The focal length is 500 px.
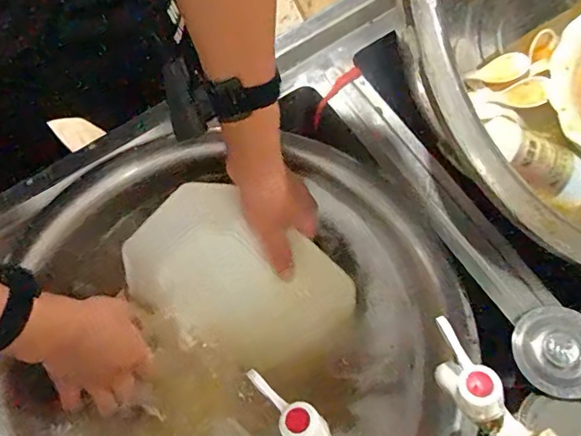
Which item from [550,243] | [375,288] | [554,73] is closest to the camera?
[550,243]

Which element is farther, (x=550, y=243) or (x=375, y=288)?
(x=375, y=288)

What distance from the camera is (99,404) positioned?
516 mm

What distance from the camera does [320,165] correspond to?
56.4 centimetres

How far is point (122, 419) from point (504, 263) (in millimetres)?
429

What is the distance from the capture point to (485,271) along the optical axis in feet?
1.695

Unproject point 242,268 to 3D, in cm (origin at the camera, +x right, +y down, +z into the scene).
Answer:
(-5.1, 5.4, 52.9)

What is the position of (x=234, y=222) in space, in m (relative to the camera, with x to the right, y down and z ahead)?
(-0.058, 0.005, 0.521)

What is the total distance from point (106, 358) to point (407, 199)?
0.357 metres

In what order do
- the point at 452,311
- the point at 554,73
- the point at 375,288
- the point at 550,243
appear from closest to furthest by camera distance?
the point at 550,243 → the point at 452,311 → the point at 375,288 → the point at 554,73

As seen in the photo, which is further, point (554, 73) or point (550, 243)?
point (554, 73)

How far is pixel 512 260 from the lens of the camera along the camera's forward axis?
0.520 metres

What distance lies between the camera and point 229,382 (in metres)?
0.530

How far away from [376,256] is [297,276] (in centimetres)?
9.5

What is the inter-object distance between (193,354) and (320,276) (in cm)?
15.9

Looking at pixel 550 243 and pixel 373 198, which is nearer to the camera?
pixel 550 243

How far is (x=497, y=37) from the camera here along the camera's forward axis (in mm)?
676

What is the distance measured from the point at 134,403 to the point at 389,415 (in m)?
0.269

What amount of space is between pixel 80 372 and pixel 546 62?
2.159ft

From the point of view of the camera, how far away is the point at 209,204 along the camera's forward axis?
52.0 centimetres

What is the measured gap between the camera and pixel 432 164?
21.87 inches

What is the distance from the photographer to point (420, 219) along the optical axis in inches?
21.11

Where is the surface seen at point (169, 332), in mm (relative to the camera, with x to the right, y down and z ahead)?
(-130, 123, 534)
